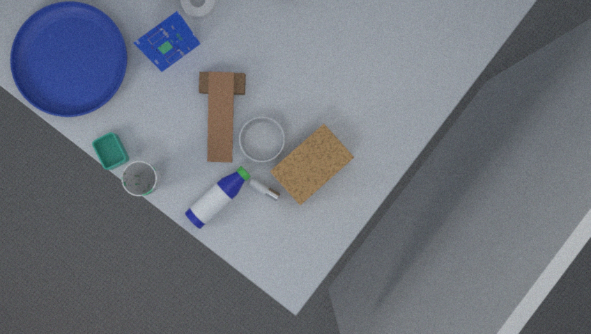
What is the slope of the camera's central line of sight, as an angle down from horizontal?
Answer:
87 degrees.
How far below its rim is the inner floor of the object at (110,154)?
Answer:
2 cm.
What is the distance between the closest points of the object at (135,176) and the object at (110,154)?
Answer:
3 cm.
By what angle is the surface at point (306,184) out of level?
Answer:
0 degrees.
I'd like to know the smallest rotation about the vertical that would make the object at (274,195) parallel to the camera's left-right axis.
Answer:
31 degrees.
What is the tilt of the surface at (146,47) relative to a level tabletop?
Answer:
79 degrees.
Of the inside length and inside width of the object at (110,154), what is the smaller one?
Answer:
4 cm.
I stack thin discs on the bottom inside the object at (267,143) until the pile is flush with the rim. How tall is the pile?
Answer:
3 cm.
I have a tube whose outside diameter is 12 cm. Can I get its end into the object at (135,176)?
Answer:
No.
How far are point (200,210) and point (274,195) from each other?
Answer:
15 cm.
